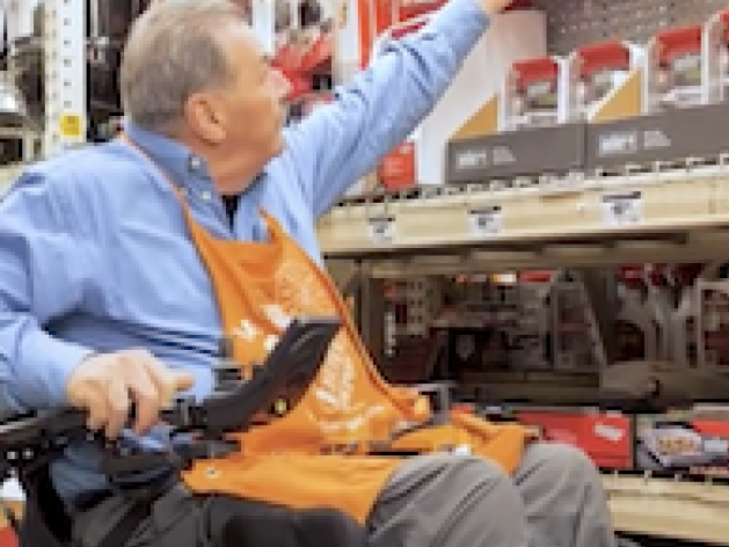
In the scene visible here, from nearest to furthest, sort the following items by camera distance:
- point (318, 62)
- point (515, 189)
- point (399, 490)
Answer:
point (399, 490) < point (515, 189) < point (318, 62)

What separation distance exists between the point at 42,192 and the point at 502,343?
4.44ft

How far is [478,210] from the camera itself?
2.04m

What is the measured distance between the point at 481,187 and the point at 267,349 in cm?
50

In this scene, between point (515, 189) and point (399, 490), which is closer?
point (399, 490)

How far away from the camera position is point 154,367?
138 cm

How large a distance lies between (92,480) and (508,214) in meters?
0.71

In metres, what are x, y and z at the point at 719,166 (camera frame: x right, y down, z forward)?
(0.43, -0.13, 1.75)

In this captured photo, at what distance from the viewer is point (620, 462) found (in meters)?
1.97

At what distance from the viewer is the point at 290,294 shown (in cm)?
177

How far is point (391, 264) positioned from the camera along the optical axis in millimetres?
3021

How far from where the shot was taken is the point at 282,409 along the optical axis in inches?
55.8

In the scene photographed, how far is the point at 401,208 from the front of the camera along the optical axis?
7.12ft

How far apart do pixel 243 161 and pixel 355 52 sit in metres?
0.63

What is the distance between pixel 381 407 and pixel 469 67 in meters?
0.80

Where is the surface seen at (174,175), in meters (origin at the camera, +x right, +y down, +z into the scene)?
(-0.24, -0.12, 1.77)

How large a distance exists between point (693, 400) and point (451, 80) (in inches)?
25.2

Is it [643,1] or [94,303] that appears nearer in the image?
[94,303]

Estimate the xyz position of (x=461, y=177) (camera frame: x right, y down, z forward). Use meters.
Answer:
(0.14, -0.14, 2.10)

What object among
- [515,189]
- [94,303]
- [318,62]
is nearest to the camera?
[94,303]

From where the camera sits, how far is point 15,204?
1678mm

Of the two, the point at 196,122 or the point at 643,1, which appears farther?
the point at 643,1

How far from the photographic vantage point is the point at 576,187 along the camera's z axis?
6.23 feet
